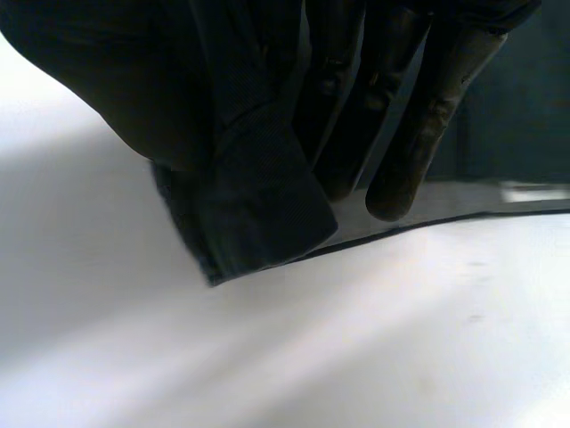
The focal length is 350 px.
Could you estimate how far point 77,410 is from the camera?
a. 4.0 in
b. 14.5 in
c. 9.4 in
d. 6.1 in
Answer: d
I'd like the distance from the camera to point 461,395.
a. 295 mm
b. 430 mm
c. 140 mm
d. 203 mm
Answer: d
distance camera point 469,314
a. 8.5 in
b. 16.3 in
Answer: a
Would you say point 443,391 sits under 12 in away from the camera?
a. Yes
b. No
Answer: a
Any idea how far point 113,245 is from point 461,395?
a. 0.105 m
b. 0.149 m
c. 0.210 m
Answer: c
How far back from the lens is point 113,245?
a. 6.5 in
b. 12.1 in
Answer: a
